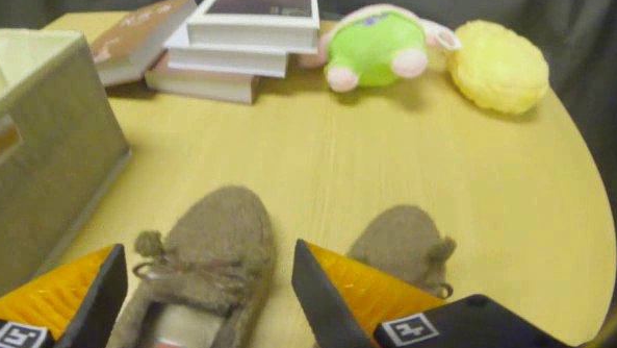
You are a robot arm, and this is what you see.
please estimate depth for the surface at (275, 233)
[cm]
30.7
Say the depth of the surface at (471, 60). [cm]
43.2
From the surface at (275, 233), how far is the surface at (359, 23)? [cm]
32.4
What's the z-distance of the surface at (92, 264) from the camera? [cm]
11.3
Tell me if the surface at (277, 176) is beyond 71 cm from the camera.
Nope.
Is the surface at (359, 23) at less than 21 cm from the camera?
Nope.
